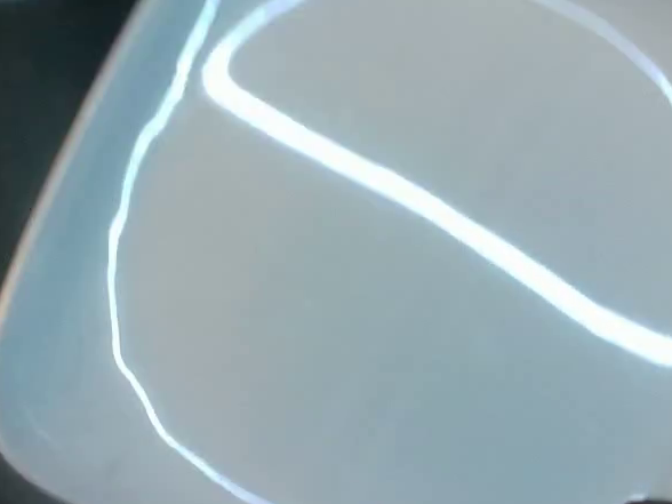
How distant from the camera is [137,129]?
1.062 feet

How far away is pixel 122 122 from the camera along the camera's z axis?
32.0cm

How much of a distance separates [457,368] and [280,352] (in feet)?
0.19

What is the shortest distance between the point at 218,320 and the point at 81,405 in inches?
1.95

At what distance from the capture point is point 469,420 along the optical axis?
0.34m

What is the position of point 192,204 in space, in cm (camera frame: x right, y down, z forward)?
(-4.5, -1.5, 32.7)

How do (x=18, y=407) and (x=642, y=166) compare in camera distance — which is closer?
(x=18, y=407)

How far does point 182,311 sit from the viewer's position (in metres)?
0.32

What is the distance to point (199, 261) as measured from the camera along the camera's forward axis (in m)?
0.33

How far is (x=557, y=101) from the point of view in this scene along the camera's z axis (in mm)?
352

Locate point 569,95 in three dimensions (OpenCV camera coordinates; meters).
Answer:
(0.078, -0.052, 0.353)

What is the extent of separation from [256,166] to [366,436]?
0.09 metres

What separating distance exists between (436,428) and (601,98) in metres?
0.12

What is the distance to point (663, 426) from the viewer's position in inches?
13.83

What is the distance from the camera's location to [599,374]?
349mm

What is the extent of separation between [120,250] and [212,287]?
3.1 cm

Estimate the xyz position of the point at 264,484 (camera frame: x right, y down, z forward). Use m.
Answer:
(-0.023, 0.073, 0.324)

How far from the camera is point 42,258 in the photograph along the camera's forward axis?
0.31 metres
